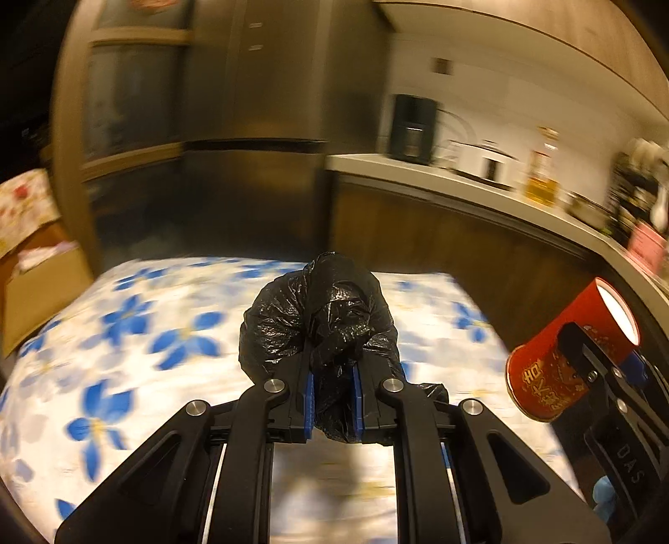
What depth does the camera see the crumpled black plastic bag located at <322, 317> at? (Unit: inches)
About 3.9 inches
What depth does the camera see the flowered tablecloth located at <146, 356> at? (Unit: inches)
About 8.8 inches
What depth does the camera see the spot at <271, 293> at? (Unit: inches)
About 4.7 inches
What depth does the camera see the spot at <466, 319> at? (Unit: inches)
About 14.9 inches
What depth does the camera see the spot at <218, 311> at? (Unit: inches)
About 12.3 inches
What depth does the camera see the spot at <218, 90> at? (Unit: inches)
About 27.8 inches
